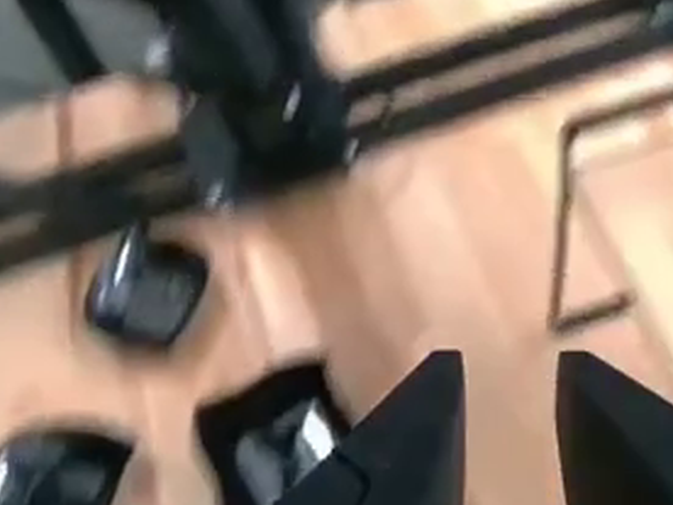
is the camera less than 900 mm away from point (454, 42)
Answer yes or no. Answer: yes
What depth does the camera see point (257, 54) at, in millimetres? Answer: 288 mm
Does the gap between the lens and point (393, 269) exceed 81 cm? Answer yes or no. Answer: no
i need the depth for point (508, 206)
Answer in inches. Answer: 22.4 in
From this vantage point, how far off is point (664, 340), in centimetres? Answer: 32.3 cm
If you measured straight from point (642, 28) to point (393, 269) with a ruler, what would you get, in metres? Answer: 0.301 m
